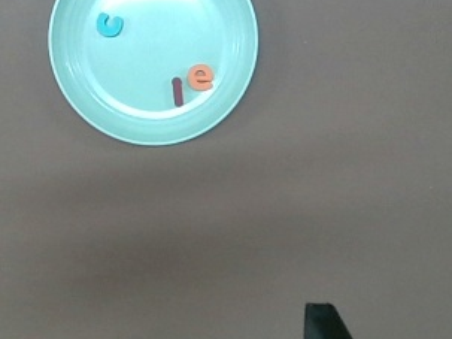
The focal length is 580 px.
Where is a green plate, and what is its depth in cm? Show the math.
Pixel: (152, 8)
Edge pixels: (49, 39), (257, 39)
Size in the image = 257 - 49 = 208 px
Actual size: about 19.7 cm
Depth = focal length * actual size / size in the image = 580 * 19.7 / 208 = 54.9 cm
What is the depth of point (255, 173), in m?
0.586
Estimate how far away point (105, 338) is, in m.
0.606
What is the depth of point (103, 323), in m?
0.604
